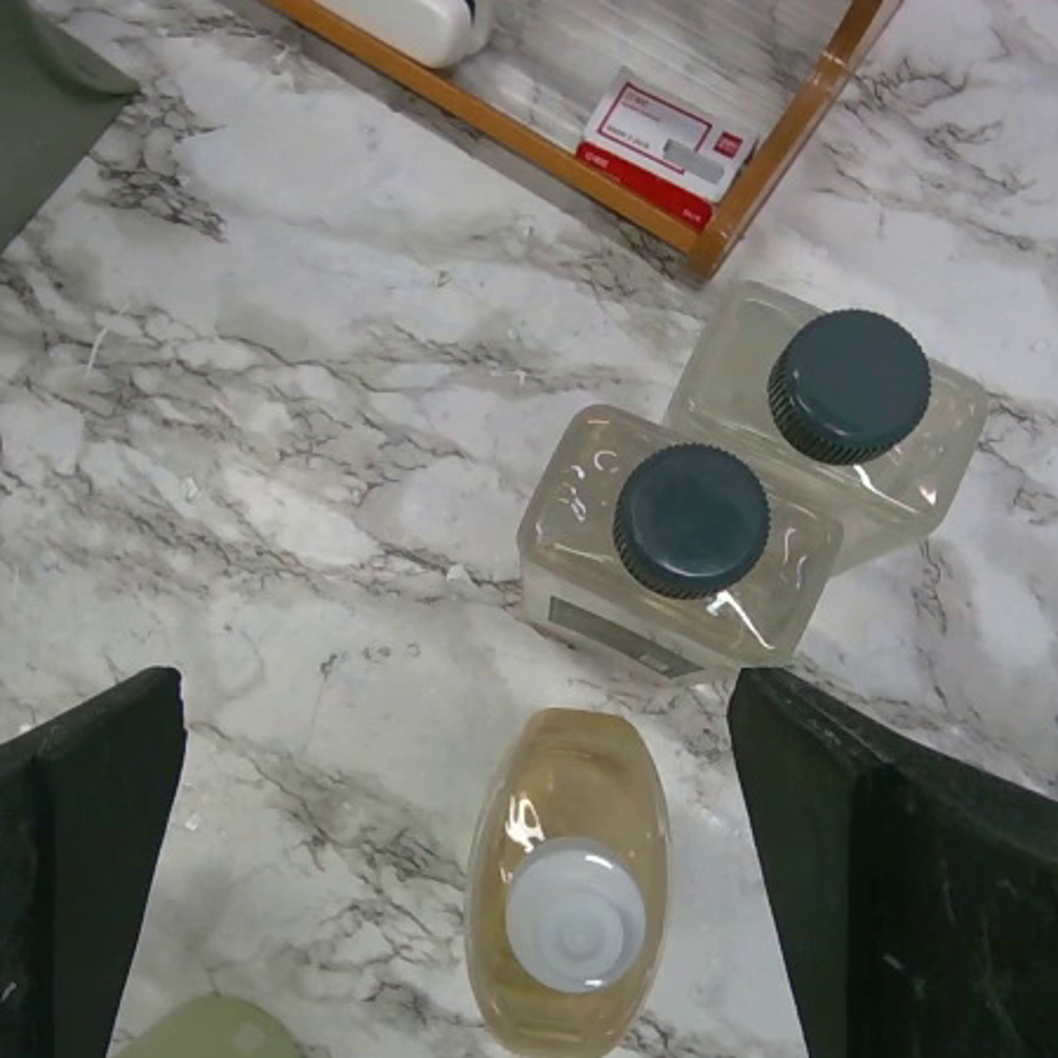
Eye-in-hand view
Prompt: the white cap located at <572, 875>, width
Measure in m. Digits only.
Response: 0.030

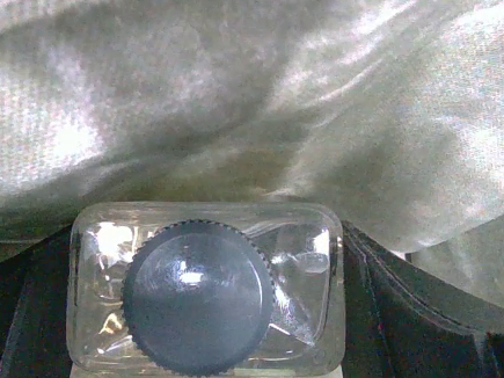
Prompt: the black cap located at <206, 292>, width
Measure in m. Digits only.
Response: 0.031

